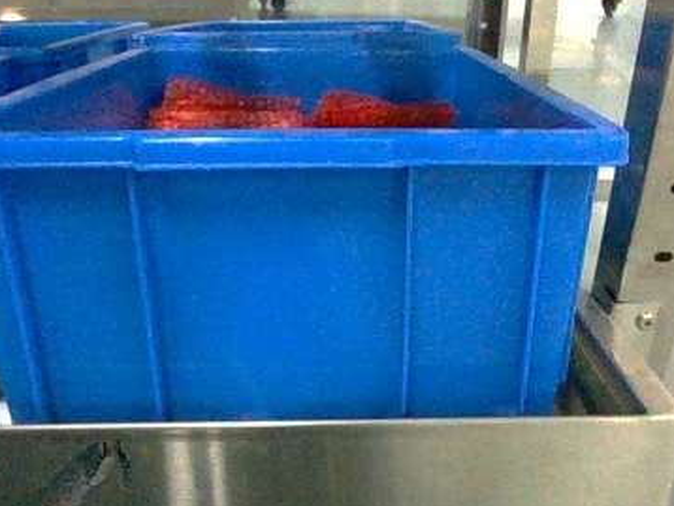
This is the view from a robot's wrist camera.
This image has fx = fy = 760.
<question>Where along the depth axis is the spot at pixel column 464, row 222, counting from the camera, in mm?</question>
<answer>Roughly 376 mm</answer>
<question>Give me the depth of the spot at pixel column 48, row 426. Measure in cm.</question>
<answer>Roughly 38.8 cm</answer>
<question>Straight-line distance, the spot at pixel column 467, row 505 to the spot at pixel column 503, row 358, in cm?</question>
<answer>Roughly 8.3 cm</answer>
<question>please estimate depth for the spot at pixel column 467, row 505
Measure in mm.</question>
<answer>Roughly 407 mm</answer>
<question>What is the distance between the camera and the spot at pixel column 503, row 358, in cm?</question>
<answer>Roughly 41.0 cm</answer>
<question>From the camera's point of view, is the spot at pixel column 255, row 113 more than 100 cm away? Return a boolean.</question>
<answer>False</answer>
